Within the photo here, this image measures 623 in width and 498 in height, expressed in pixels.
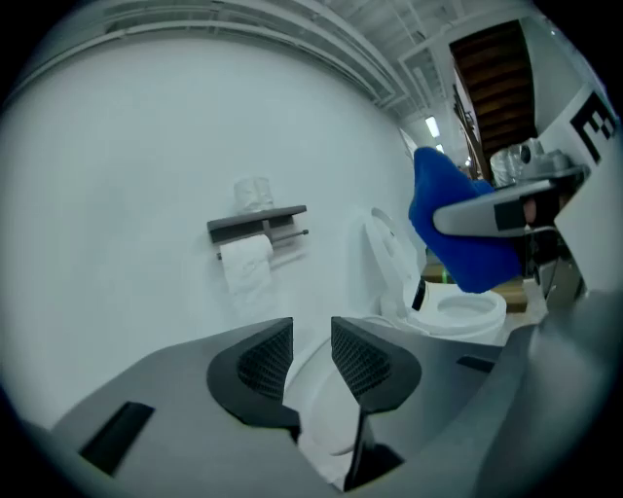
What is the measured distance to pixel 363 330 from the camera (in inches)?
3.35

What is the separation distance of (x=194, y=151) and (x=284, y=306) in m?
0.62

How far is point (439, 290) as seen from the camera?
2.305 ft

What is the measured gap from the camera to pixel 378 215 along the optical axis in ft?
2.76

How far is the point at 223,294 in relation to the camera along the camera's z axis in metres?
0.38

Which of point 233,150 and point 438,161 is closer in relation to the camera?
point 438,161

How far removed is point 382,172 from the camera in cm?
114.8

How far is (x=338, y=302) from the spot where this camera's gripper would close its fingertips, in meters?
0.57

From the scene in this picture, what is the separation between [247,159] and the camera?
0.48 meters

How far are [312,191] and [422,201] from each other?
0.57 meters

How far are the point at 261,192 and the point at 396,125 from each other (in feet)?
11.40

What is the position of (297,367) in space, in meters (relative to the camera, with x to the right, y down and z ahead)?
(-0.020, 0.177, 0.182)

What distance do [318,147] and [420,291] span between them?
96.9cm

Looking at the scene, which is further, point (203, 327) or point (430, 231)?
point (203, 327)

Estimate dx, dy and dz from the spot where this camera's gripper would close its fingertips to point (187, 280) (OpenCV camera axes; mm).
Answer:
(-349, 37, 221)

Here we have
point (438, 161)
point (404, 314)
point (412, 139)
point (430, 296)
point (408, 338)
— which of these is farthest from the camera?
point (412, 139)

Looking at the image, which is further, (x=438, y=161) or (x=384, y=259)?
(x=384, y=259)

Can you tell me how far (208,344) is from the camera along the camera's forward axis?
6.2 centimetres

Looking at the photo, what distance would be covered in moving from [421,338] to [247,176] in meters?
0.59

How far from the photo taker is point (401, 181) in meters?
1.46

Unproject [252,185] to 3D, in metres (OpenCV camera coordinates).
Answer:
(-0.160, -0.171, 0.369)

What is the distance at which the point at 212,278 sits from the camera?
1.223 ft

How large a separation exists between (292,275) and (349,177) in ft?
2.24

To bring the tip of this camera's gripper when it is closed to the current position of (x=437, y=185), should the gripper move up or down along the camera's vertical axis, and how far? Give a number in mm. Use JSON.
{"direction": "up", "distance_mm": 108}

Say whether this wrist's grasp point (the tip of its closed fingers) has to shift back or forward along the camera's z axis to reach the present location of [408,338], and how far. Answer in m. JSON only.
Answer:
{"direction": "back", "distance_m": 0.042}

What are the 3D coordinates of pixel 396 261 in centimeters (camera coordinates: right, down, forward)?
(50.0, 7.8, 79.0)

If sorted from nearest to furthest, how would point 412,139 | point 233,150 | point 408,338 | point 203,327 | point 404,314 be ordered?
1. point 408,338
2. point 203,327
3. point 233,150
4. point 404,314
5. point 412,139
